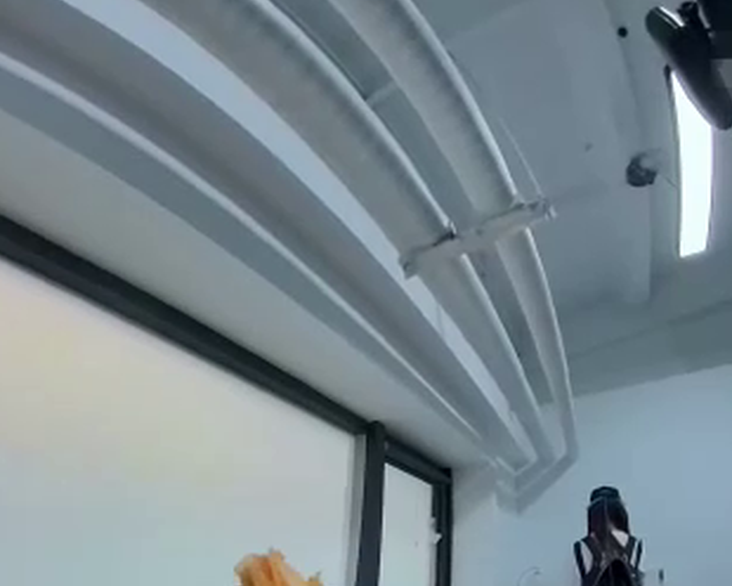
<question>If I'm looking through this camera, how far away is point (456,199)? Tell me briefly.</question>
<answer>About 2.25 m.</answer>
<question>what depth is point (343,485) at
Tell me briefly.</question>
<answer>Close to 1.29 m.</answer>
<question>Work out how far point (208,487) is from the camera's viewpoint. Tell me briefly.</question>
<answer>0.80 m.</answer>
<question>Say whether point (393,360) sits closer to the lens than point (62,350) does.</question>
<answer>nope</answer>
